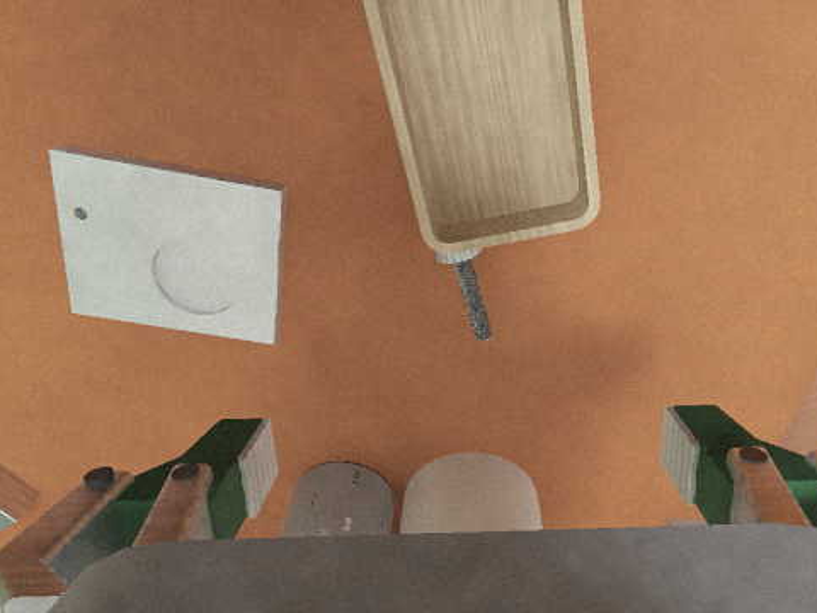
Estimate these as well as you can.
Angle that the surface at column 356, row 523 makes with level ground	90 degrees
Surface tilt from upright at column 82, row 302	90 degrees
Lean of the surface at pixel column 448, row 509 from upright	0 degrees
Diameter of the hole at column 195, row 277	4 cm
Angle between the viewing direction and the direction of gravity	28 degrees
